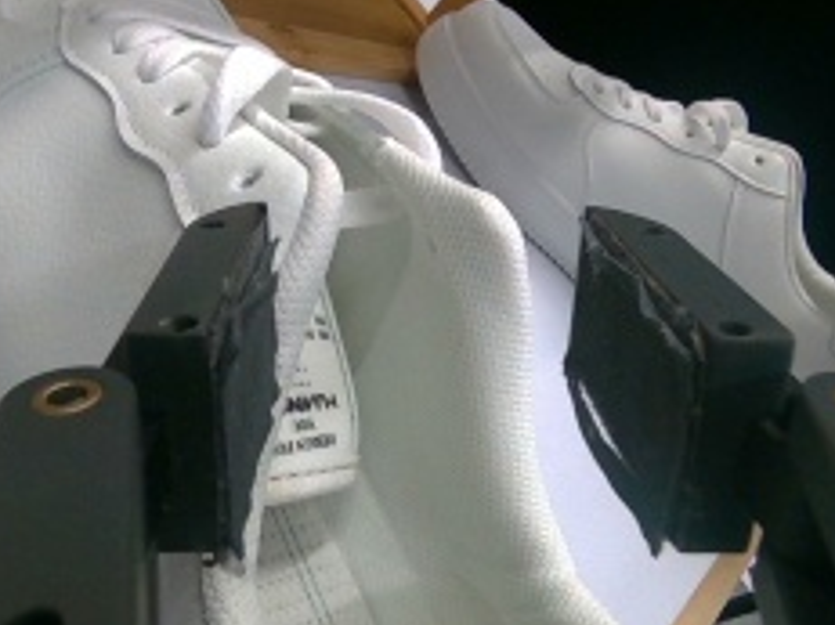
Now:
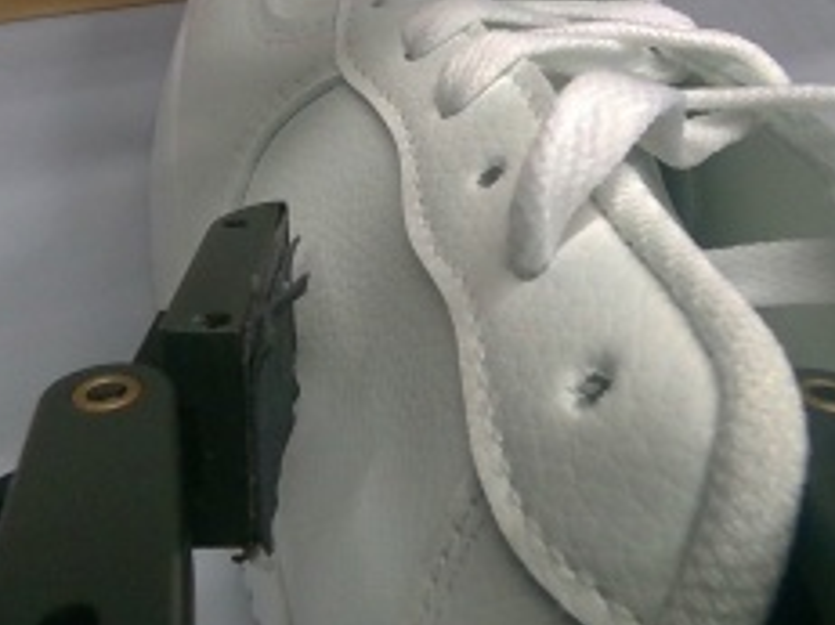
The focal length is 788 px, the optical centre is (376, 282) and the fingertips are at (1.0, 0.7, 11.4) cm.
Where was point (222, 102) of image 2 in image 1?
out of view
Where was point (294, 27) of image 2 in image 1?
[23, 27]
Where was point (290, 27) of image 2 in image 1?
[20, 27]
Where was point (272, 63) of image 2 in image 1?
[3, 47]
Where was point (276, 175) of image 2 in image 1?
[5, 122]
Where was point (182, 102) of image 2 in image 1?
out of view
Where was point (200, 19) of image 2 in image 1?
out of view
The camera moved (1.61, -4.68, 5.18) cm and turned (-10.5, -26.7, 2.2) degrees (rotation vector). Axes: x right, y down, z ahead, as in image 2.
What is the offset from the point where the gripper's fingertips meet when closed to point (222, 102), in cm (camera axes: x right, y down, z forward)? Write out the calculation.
Same point in image 1: out of view, so can't triangulate
Depth by eye ≈ 12.5 cm
Right of the camera = (x − centre x) × depth / focal length = (222 − 376) × 12.5 / 788 = -2.4 cm
Down from the camera = (y − centre y) × depth / focal length = (102 − 282) × 12.5 / 788 = -2.9 cm
From the fingertips = (right, down, depth) − fingertips = (-2.4, -2.9, 12.5) − (1.0, 0.7, 11.4) = (-3.4, -3.6, 1.1) cm
Would the fingertips close on that exact spot? no
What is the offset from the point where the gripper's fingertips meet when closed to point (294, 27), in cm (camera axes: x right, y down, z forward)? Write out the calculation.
Same point in image 1: (23, 27)
Lens distortion: small
Without the rotation = (23, 27) rotated by (10.5, 26.7, -2.2) degrees = (390, -106)
Parallax in y = -106 − 27 = -133 px
Pixels from centre = -106 − 282 = -388 px
Depth = (focal length × move down − pixels from centre × move ahead) / parallax = (788 × (-4.68) − (-388) × 5.18) / (-133) = (-3687.84 − (-2009.84)) / (-133) = -1678 / (-133) = 12.6 cm
Right of the camera = (x − centre x) × depth / focal length = (294 − 376) × 12.6 / 788 = -1.3 cm
Down from the camera = (y − centre y) × depth / focal length = (27 − 282) × 12.6 / 788 = -4.1 cm
From the fingertips = (right, down, depth) − fingertips = (-1.3, -4.1, 12.6) − (1.0, 0.7, 11.4) = (-2.3, -4.8, 1.2) cm
Would the fingertips close on that exact spot? no
